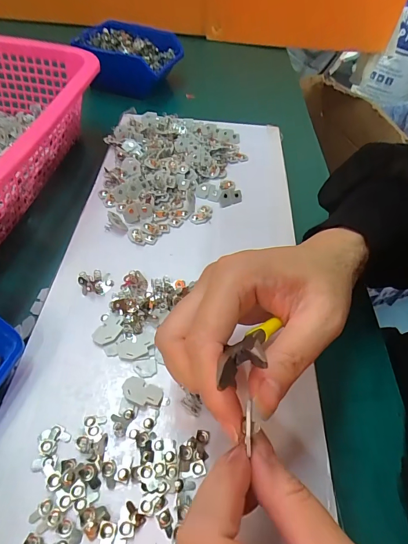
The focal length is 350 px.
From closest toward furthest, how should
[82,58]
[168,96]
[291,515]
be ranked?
[291,515]
[82,58]
[168,96]

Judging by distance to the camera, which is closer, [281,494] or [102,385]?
[281,494]

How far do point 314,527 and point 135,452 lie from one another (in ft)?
0.372

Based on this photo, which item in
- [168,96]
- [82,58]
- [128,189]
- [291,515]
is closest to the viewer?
[291,515]

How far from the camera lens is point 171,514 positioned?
19.1 cm

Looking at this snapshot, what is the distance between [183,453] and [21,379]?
0.116 metres

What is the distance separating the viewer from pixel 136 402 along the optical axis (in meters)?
0.223

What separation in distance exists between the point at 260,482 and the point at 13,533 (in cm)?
13.9

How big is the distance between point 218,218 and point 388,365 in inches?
7.66

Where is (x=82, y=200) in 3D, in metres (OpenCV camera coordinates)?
(-0.139, -0.082, 0.400)

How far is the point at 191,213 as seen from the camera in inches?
13.50

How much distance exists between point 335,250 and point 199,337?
104 millimetres

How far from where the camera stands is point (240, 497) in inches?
5.03

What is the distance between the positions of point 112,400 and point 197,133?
0.327 m

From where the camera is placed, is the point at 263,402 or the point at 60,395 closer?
the point at 263,402

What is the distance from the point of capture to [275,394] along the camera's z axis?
15.2 cm

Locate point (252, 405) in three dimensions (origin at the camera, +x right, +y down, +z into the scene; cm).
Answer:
(2.1, 5.7, 15.0)

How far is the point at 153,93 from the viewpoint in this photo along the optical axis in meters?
0.528

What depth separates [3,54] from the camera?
414mm

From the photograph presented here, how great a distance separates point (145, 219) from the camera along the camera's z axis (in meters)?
0.329

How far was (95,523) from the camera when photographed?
18.3 centimetres

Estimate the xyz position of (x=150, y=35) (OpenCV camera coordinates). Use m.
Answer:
(-0.081, -0.361, 0.535)

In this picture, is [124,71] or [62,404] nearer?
[62,404]
